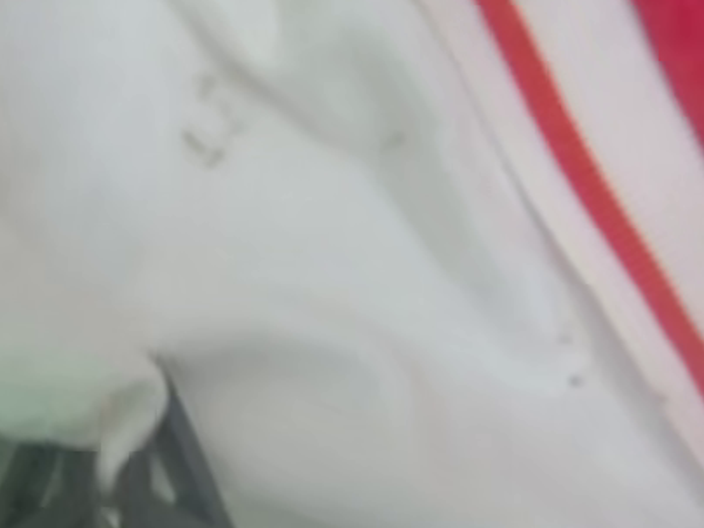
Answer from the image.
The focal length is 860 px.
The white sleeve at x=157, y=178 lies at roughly 3.8in from the camera.
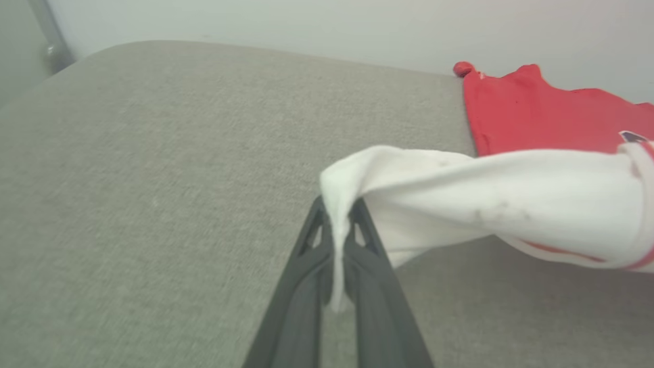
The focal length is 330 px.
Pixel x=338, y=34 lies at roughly 20.9in from the camera.
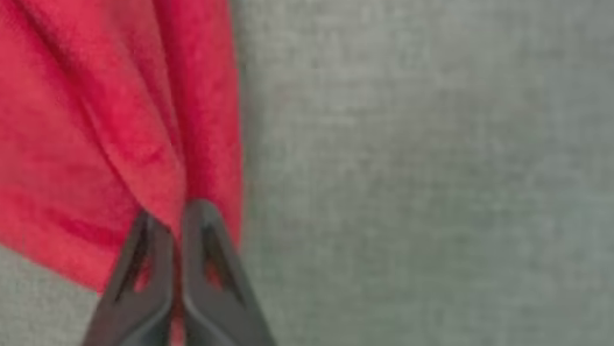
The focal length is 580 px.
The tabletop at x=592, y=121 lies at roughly 4.9in from the camera.
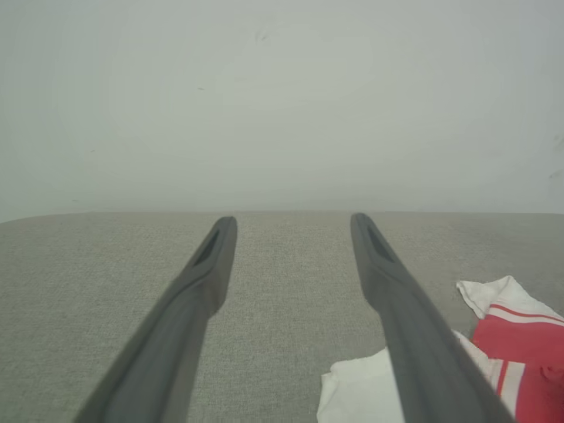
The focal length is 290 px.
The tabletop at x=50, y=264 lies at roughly 13.5in from the camera.
